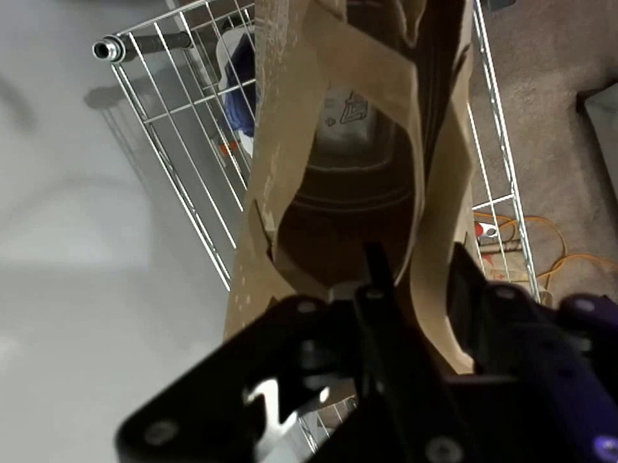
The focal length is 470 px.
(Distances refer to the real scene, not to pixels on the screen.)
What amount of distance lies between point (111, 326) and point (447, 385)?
0.557 m

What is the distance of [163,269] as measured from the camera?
73.4cm

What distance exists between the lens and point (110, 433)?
51.7 cm

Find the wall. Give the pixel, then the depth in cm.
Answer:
(12,193), 50.9 cm

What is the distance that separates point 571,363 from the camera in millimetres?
91

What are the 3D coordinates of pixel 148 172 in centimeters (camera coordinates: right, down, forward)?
(-27.0, -10.1, 81.2)

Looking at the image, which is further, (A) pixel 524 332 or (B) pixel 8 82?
(B) pixel 8 82

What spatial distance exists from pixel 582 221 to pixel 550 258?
17.5cm

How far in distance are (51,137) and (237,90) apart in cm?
25.8

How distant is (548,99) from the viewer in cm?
149.7

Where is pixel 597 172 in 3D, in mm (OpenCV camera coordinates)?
(996, -204, 1592)

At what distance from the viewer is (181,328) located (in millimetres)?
716

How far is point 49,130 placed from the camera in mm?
606

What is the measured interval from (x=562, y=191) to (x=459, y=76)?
1.711 metres

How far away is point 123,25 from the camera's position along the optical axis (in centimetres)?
96.3

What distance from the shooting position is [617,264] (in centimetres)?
174.3

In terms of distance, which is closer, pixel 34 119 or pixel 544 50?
pixel 34 119

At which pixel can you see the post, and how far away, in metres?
[109, 49], 0.497 metres

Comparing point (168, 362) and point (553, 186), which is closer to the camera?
point (168, 362)
